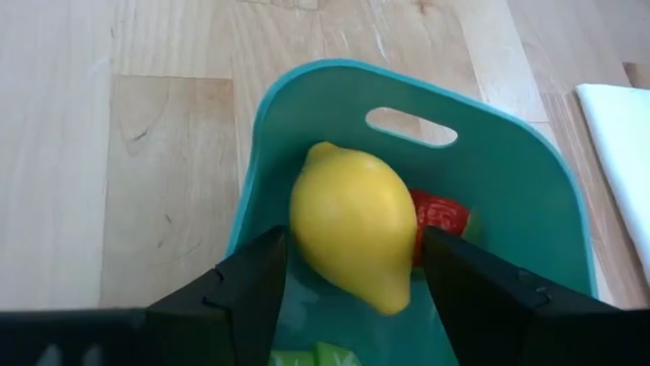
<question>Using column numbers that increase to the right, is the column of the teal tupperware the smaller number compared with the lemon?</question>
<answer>no</answer>
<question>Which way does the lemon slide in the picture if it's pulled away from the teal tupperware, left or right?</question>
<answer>left</answer>
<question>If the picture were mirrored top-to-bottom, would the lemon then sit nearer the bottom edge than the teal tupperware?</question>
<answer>no</answer>
